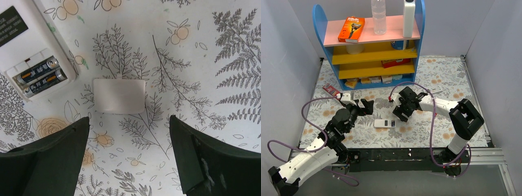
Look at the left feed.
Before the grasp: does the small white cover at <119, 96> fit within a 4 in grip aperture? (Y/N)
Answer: Y
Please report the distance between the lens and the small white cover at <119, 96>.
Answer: 16 cm
